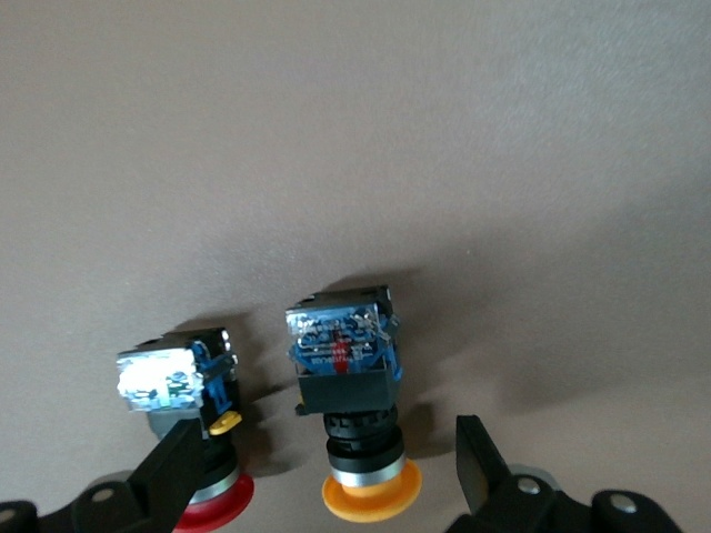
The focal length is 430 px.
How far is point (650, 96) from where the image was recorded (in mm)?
137

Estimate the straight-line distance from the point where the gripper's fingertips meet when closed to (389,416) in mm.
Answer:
25

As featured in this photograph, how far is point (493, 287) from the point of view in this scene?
160 millimetres

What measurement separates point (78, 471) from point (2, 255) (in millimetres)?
116

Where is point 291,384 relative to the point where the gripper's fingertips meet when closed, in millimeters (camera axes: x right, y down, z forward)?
(-18, -9, 22)

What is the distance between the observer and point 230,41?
0.16 meters

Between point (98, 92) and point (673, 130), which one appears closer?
point (673, 130)

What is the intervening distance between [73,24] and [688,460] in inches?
11.55

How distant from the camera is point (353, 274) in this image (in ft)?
0.56

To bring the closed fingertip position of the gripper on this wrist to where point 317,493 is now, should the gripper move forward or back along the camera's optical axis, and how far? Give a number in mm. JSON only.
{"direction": "forward", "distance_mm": 31}

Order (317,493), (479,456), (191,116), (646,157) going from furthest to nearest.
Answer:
1. (317,493)
2. (191,116)
3. (646,157)
4. (479,456)

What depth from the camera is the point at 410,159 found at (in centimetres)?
15.7

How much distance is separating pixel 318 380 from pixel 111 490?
2.62 inches

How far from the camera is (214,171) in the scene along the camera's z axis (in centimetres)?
17.4

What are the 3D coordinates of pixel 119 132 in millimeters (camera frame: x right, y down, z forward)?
(-100, -57, 179)

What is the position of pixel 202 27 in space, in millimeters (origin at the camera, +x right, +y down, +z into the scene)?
(-60, -93, 163)

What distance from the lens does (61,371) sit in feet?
0.69

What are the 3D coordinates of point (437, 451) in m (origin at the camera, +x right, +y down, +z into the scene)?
(0.033, 0.076, 0.178)

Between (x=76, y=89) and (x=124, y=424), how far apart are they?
15.6cm

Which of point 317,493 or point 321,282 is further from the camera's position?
point 317,493

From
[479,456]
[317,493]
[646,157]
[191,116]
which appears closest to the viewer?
[479,456]

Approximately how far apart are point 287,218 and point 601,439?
0.487ft

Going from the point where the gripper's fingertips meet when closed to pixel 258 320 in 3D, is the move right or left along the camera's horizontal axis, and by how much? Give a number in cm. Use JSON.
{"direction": "left", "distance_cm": 3.2}

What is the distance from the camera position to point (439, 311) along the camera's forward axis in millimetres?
166

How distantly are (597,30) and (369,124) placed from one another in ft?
0.26

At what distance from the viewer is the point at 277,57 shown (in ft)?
0.53
